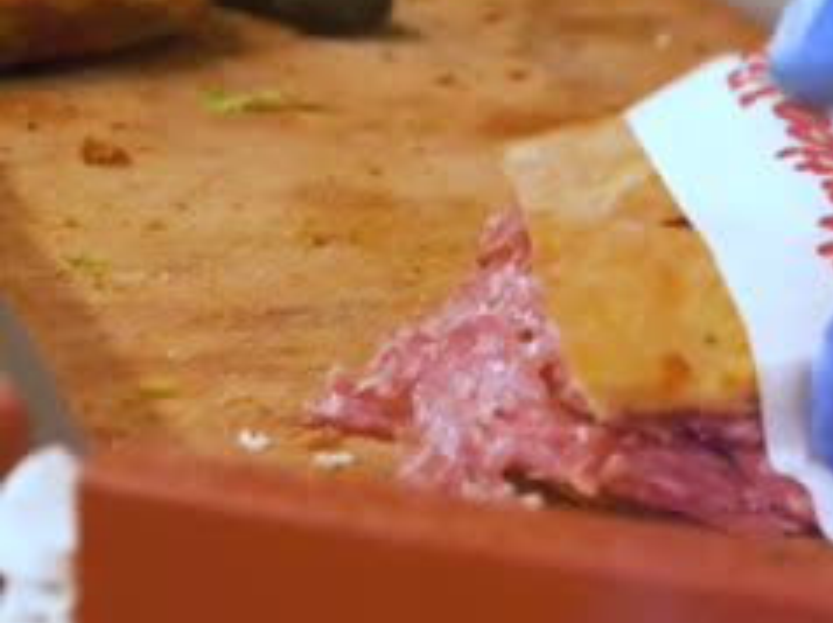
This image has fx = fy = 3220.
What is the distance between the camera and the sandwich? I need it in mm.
Around 670 mm.
